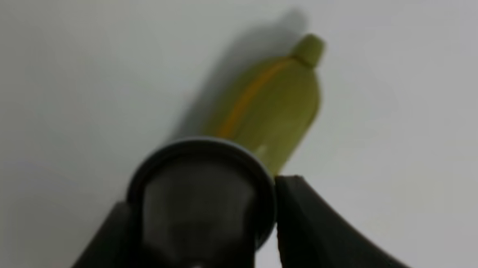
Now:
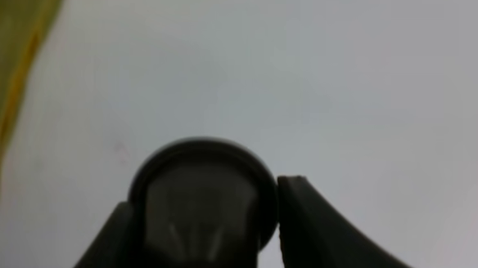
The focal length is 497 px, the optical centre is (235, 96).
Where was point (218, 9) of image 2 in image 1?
[424, 176]
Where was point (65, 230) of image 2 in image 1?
out of view
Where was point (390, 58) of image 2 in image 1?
out of view
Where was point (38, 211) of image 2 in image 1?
out of view
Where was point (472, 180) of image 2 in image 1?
out of view
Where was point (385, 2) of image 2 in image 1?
out of view
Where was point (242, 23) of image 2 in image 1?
[446, 195]
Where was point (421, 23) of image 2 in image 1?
out of view
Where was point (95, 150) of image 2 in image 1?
out of view
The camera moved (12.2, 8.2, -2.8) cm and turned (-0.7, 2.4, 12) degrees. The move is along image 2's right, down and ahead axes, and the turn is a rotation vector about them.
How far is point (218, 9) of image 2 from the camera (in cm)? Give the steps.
Match in image 1: (424, 176)
Lens distortion: small
With the camera's turn undone = (424, 176) rotated by (0.7, -2.4, -12) degrees = (412, 130)
Disparity in x = 412 - 218 = 194 px
Pixels from centre = 412 - 235 = 177 px
Depth = (focal length * move right - pixels from centre * move ahead) / disparity = (497 * 12.2 - 177 * (-2.8)) / 194 = (6063.4 - (-495.6)) / 194 = 6559 / 194 = 33.8 cm
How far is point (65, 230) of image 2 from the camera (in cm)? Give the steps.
Match in image 1: out of view, so can't triangulate
Estimated depth: about 32.8 cm
